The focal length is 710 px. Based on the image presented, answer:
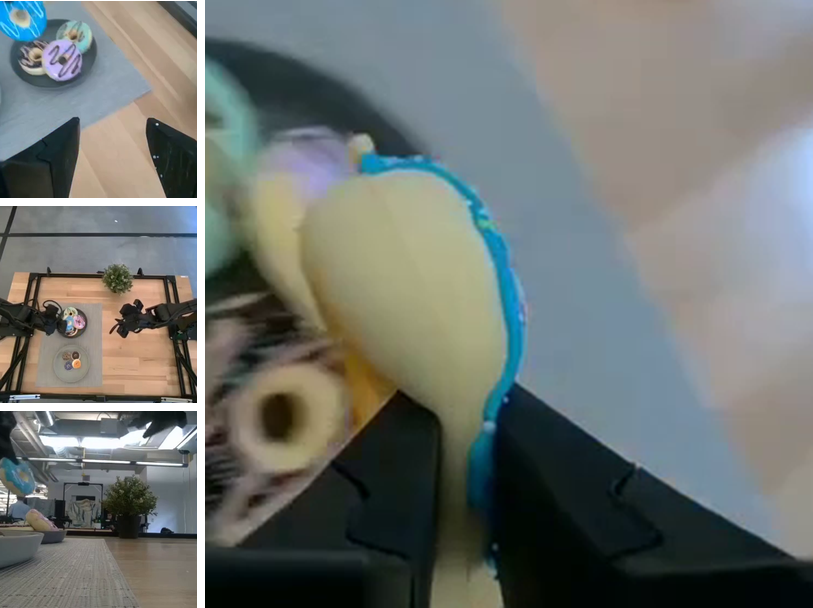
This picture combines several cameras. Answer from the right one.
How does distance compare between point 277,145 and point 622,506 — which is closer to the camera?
point 622,506

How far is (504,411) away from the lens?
91 millimetres

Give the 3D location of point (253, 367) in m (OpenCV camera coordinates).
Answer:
(-0.078, 0.020, 0.207)

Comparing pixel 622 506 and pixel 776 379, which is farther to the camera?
pixel 776 379

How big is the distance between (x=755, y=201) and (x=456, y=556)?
1.156 feet

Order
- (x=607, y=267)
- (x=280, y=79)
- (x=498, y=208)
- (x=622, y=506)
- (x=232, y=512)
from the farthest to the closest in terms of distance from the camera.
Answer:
1. (x=607, y=267)
2. (x=498, y=208)
3. (x=280, y=79)
4. (x=232, y=512)
5. (x=622, y=506)

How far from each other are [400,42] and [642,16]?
15.0 cm

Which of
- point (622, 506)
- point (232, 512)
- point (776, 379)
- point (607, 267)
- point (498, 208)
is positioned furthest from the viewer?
point (776, 379)

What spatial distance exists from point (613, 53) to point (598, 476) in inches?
13.11

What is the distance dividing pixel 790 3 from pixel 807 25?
0.057 ft

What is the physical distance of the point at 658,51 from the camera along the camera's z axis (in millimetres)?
390

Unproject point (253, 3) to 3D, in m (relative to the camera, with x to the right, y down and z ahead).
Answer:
(-0.101, -0.121, 0.264)

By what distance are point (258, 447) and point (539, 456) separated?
0.152m

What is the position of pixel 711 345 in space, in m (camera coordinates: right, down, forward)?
(0.094, 0.020, 0.367)

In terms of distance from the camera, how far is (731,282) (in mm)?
383

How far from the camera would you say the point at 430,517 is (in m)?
0.071

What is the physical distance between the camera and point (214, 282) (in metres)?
0.226

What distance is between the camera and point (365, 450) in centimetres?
7.6

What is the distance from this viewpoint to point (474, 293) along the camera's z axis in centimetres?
9.4

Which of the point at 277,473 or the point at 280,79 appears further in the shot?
the point at 280,79

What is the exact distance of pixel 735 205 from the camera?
397 mm

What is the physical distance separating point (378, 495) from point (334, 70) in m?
0.249

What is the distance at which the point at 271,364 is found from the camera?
0.211m
